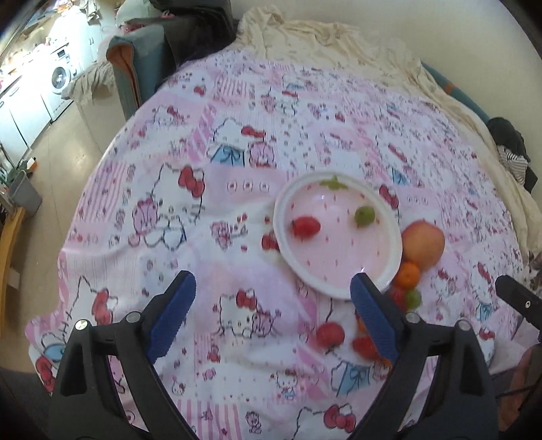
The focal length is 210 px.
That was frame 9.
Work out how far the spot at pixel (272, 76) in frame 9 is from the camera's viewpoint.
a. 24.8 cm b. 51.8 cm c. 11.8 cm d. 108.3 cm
b.
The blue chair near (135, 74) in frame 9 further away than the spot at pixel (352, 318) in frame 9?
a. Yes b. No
a.
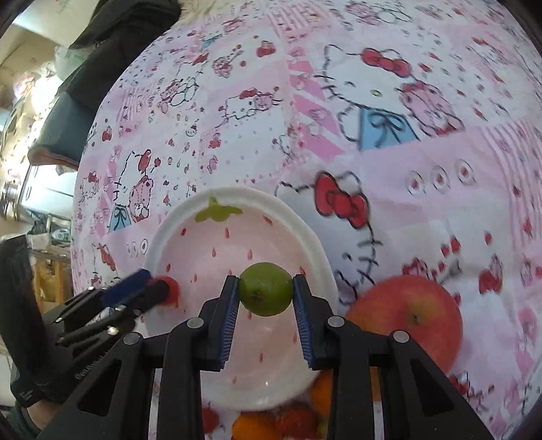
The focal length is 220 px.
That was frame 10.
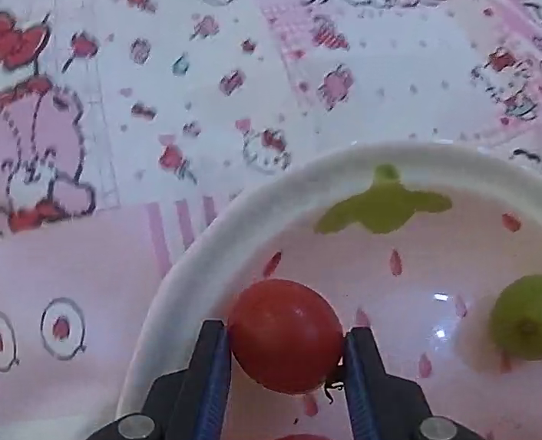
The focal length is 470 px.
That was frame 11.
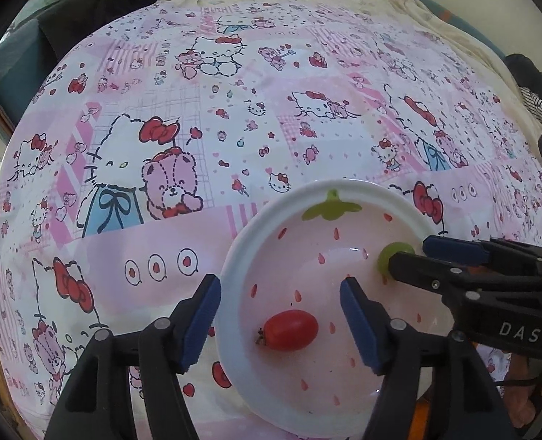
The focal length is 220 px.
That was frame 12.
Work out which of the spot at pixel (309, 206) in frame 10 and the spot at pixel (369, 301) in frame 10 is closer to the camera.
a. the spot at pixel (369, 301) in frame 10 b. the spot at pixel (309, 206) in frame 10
a.
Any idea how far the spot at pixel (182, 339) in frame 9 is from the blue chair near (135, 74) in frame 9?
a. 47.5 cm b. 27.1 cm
a.
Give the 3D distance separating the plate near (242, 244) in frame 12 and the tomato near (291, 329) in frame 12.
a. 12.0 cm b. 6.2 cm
b.
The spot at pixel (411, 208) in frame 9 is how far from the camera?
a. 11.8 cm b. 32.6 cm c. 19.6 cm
b.
